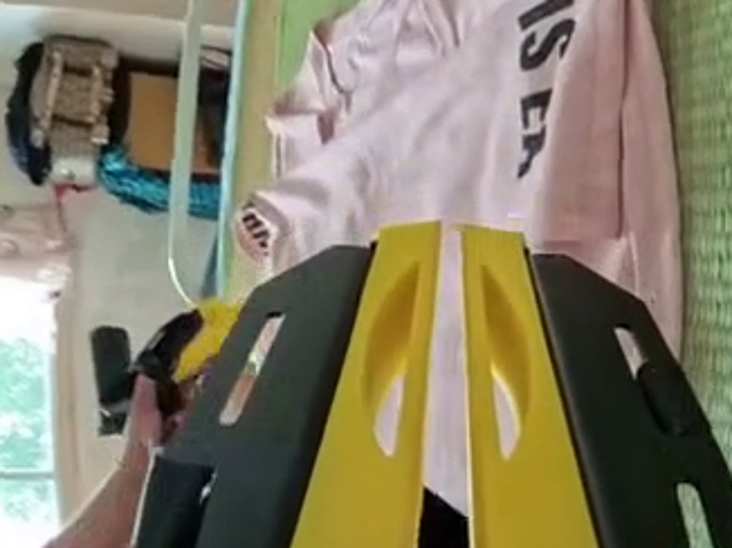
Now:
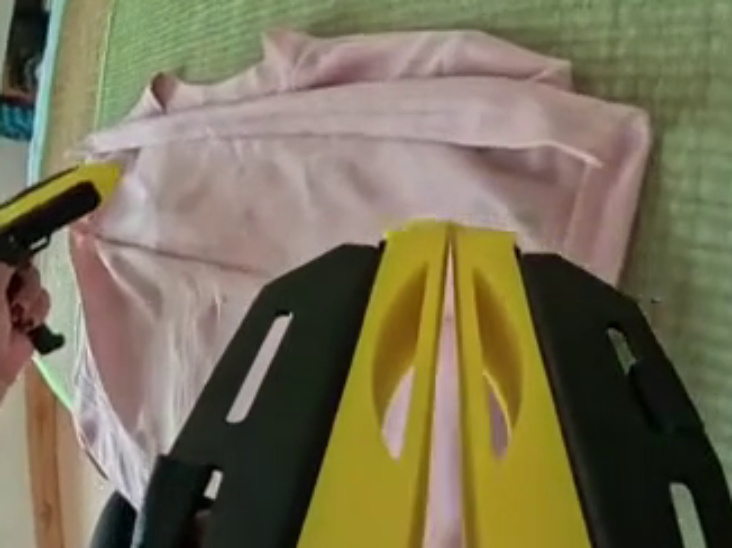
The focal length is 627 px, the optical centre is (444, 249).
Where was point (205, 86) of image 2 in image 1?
[353, 8]
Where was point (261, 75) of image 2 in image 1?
out of view
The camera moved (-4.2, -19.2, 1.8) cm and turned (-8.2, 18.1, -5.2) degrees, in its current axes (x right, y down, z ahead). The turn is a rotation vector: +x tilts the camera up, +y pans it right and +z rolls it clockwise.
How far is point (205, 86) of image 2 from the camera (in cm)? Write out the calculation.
Same point in image 1: (353, 8)
Lens distortion: too large to triangulate
Estimated depth ≈ 46.2 cm
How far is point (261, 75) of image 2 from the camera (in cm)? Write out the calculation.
Same point in image 1: out of view, so can't triangulate
Estimated depth ≈ 39.8 cm
